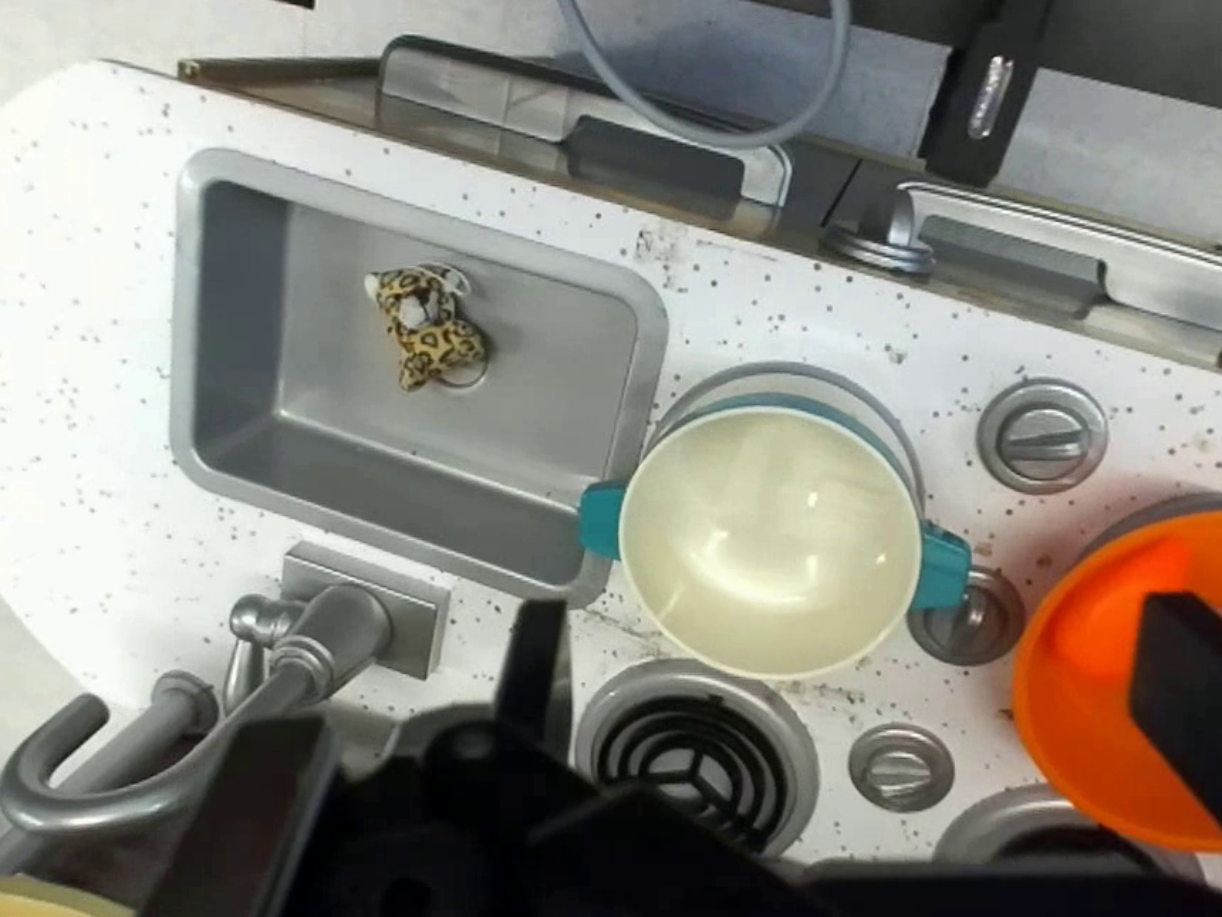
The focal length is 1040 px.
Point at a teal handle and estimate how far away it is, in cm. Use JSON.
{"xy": [944, 549], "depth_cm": 45.7}
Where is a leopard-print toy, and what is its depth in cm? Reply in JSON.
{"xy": [419, 293], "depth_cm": 58.6}
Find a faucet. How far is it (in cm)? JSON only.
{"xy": [337, 634], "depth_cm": 55.4}
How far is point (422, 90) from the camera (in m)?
0.610
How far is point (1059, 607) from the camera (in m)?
0.431
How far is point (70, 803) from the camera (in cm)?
44.6
